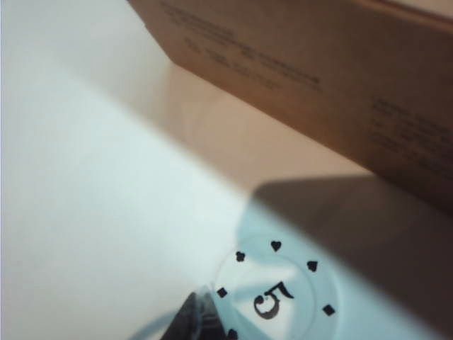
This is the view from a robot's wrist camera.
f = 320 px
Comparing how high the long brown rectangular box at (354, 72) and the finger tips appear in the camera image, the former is higher.
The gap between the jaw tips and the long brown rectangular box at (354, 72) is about 7.3 cm.
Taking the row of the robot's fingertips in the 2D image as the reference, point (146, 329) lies below it.
